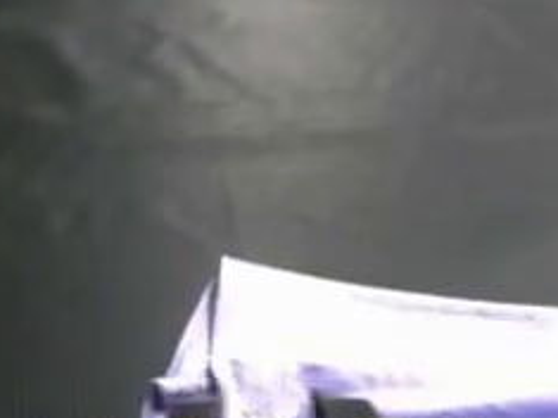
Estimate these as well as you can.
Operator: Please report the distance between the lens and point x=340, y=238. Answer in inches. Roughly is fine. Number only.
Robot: 13
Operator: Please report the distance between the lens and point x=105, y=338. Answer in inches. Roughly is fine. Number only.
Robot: 11
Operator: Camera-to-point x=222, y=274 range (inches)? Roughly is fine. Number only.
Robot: 11
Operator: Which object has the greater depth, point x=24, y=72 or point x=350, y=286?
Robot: point x=24, y=72
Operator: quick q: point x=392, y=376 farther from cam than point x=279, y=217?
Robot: No.
